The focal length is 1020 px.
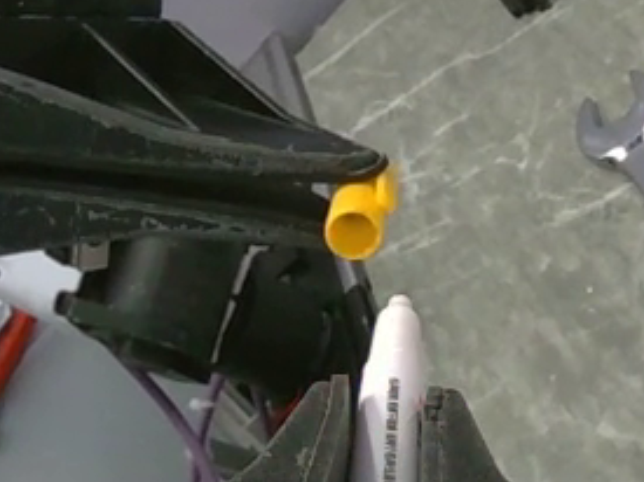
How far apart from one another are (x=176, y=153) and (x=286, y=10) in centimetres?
59.5

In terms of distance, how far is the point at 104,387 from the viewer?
0.81 m

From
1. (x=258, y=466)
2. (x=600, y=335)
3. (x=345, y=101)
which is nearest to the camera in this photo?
(x=258, y=466)

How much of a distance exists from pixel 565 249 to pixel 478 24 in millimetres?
183

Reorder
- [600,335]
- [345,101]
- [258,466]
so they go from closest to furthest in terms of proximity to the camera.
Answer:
[258,466], [600,335], [345,101]

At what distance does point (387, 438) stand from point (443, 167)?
0.48 m

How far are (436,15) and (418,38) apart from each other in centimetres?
1.9

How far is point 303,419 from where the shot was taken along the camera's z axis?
0.12 meters

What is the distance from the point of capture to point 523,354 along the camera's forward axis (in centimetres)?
48.2

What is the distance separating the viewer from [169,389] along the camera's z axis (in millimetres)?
719

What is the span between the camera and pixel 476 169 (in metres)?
0.56

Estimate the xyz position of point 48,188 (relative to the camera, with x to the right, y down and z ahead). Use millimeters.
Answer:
(-56, -11, 218)

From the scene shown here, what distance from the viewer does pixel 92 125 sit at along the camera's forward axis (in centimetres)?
21.2

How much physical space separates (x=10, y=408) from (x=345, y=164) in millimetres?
791

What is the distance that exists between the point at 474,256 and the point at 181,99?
315 mm

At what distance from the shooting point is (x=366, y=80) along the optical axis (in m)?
0.68

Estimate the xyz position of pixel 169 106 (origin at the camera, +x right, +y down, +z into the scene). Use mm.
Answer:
(-33, -29, 230)

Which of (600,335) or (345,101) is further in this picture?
(345,101)

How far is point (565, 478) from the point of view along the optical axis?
1.424 ft

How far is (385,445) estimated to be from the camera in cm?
11.3

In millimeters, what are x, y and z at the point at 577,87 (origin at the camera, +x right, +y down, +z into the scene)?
(134, -80, 522)
